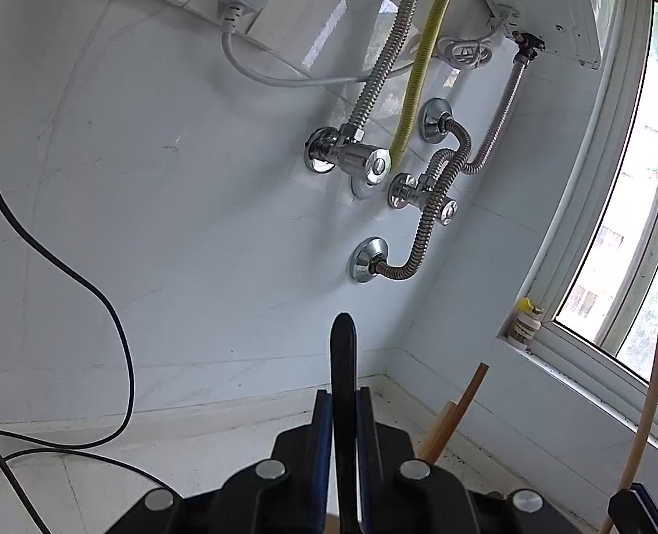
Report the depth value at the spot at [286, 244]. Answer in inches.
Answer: 14.4
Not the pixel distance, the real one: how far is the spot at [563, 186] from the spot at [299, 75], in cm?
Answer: 46.7
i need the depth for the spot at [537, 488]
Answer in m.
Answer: 0.443
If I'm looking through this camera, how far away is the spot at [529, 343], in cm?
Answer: 55.8
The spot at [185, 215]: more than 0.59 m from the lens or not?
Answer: Nope
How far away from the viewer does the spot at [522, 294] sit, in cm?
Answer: 55.2
